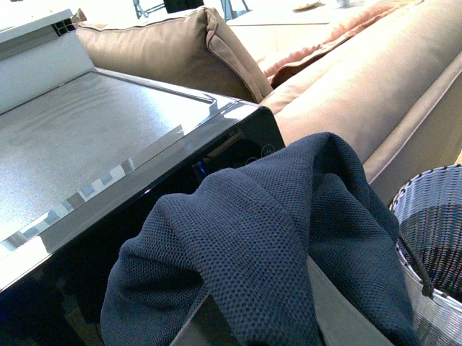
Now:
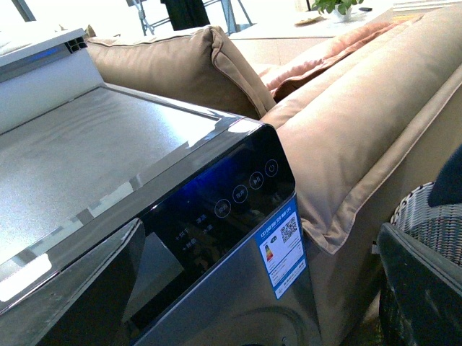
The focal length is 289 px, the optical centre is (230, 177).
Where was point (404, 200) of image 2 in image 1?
[403, 188]
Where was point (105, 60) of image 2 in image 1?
[97, 45]
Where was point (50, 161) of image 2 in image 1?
[36, 147]
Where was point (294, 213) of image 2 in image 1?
hidden
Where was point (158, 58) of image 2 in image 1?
[151, 41]
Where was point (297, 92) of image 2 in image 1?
[294, 78]
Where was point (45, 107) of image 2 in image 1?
[32, 93]
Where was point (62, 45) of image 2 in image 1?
[49, 28]
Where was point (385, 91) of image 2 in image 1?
[385, 75]
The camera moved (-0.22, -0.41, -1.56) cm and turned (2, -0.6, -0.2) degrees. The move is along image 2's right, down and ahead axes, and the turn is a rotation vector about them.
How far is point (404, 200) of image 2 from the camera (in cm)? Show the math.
In image 1: (403, 188)
Lens distortion: small
Corrected for the turn = (403, 188) rotated by (-2, 0.6, 0.2) degrees = (407, 199)
Disparity in x = 407 - 404 = 3 px, too small to triangulate
Depth ~ 66.9 cm
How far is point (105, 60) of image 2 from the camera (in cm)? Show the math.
In image 1: (97, 45)
Lens distortion: small
Corrected for the turn = (97, 45) rotated by (-2, 0.6, 0.2) degrees = (103, 57)
Disparity in y = 57 - 60 = -3 px, too small to triangulate
Depth ~ 87.4 cm
